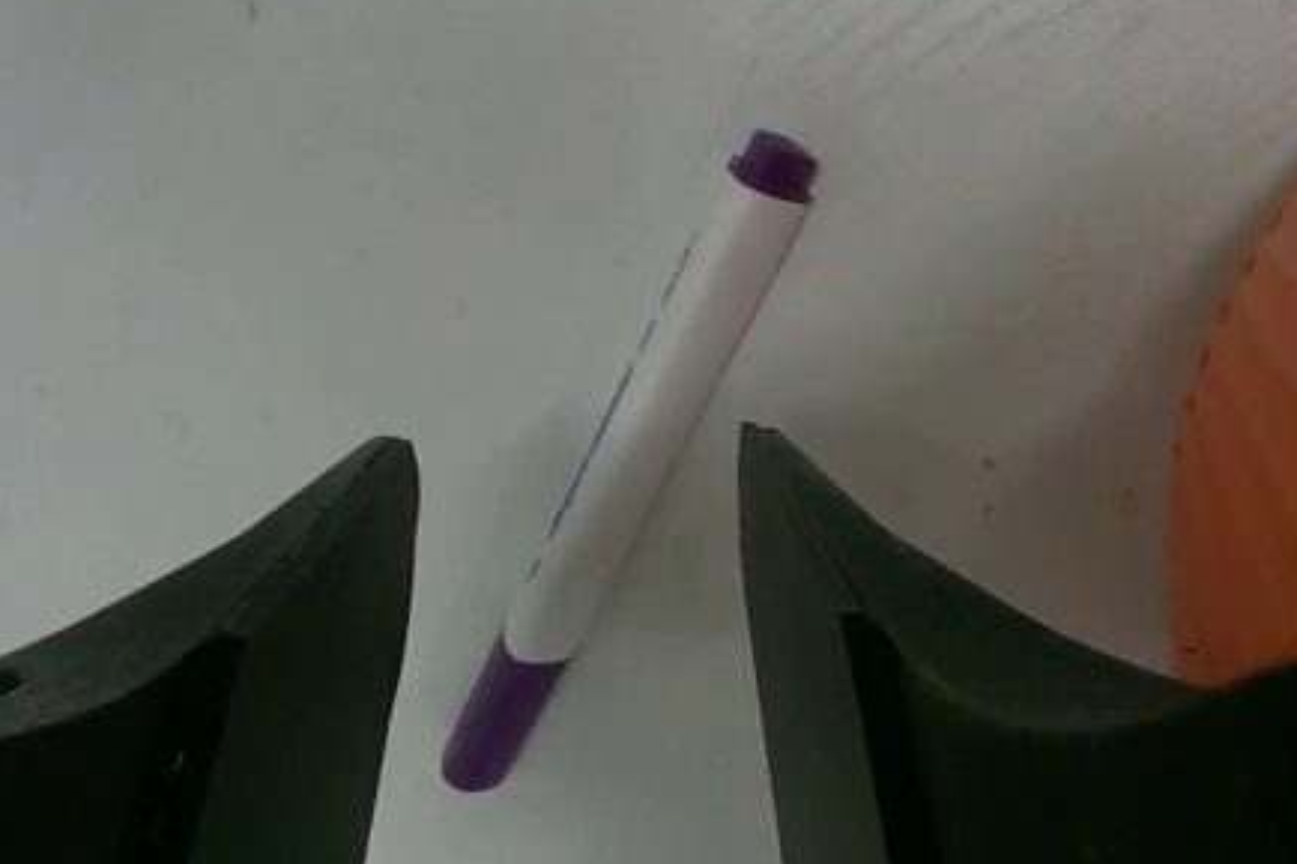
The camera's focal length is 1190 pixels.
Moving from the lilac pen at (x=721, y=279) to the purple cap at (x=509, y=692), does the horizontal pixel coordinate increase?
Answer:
No.
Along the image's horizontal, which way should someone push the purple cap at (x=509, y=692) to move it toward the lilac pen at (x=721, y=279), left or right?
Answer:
Right.
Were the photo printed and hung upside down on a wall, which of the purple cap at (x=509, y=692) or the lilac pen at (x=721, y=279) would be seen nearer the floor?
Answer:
The lilac pen.
